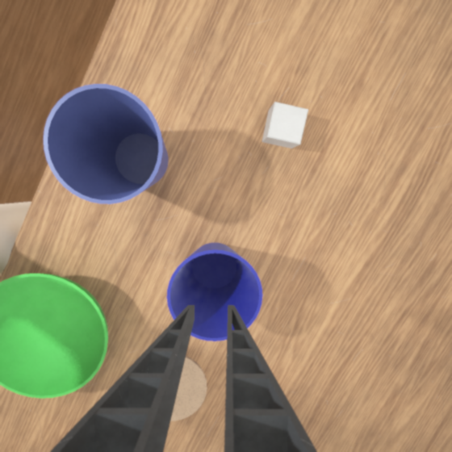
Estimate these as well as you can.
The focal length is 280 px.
left-right and up-down from the gripper axis to the bowl at pixel (49,335): left by 211mm, then down by 119mm
planar gripper move to the block at pixel (285,125): right by 66mm, then up by 124mm
the spot at (361,336) from gripper fingertips: 309mm
the bowl at pixel (49,335) along-axis offset from the fingertips: 185mm
